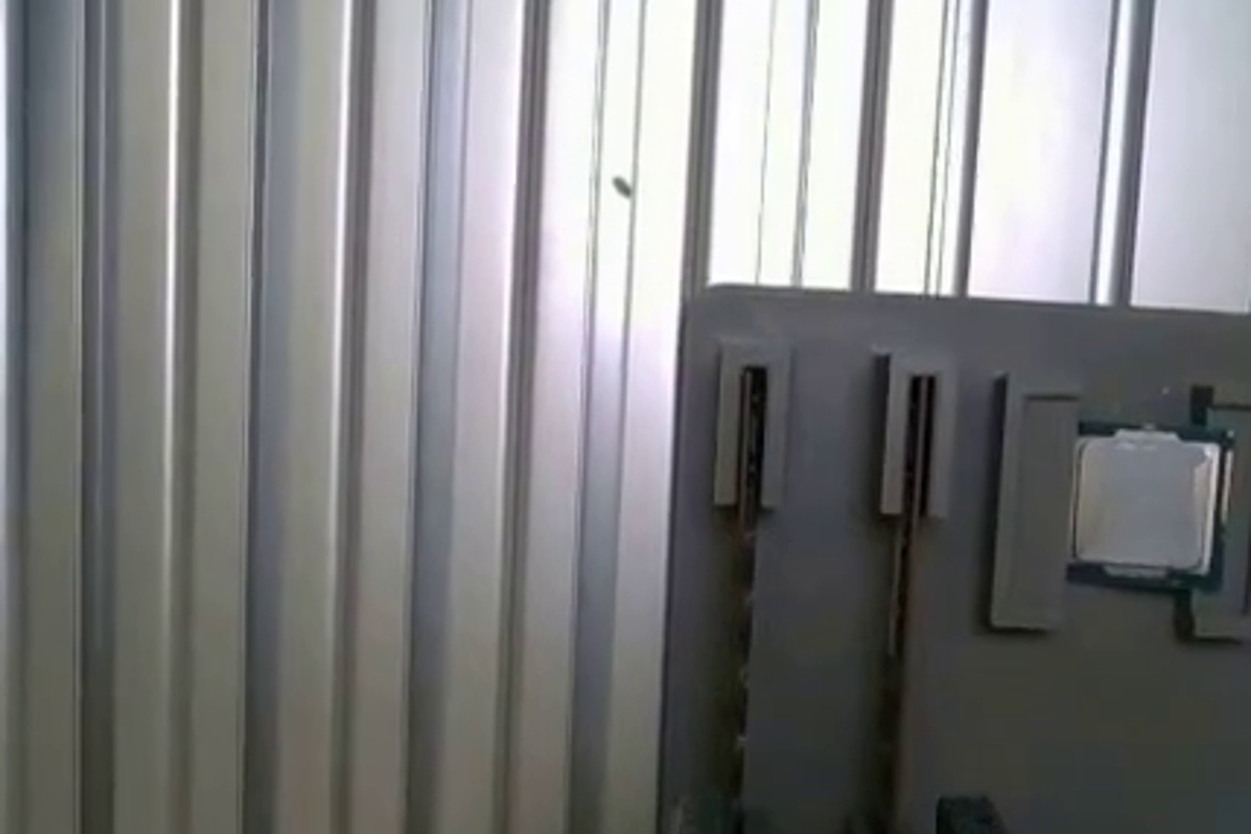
How wide does the square silver chip measure? (Unit: m) Return JSON. -> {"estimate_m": 0.032}
